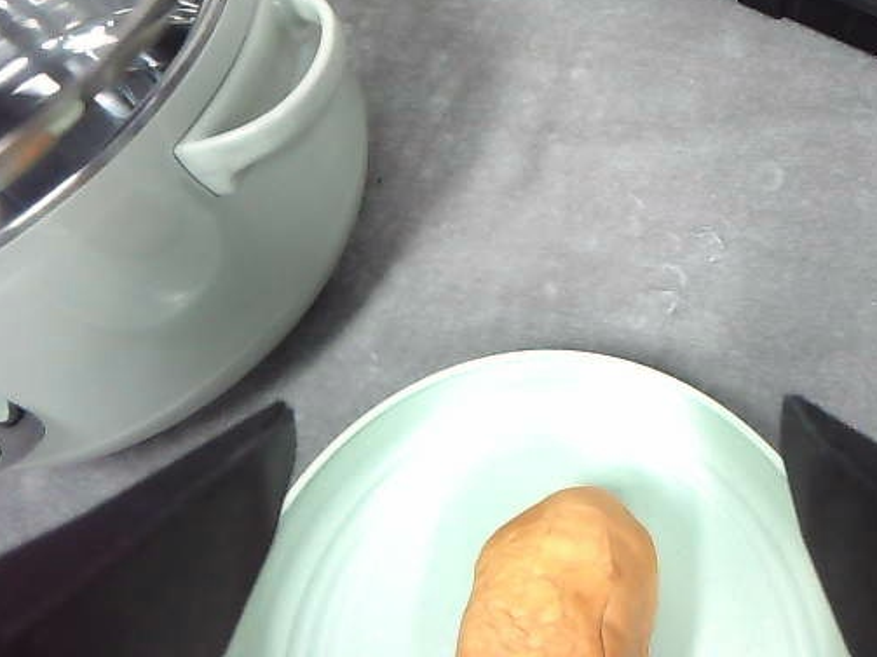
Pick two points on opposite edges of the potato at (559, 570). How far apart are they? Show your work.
Actual size: about 5.4 cm
Edge pixels: (475, 570), (658, 570)
Size in the image = 658 - 475 = 183 px
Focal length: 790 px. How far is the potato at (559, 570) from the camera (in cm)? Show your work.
Depth = focal length * actual size / size in the image = 790 * 5.4 / 183 = 23.3 cm
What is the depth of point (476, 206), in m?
0.357
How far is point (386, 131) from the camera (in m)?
0.392
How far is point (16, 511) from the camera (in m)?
0.320
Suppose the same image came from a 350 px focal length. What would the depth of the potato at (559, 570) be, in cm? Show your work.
Depth = focal length * actual size / size in the image = 350 * 5.4 / 183 = 10.3 cm
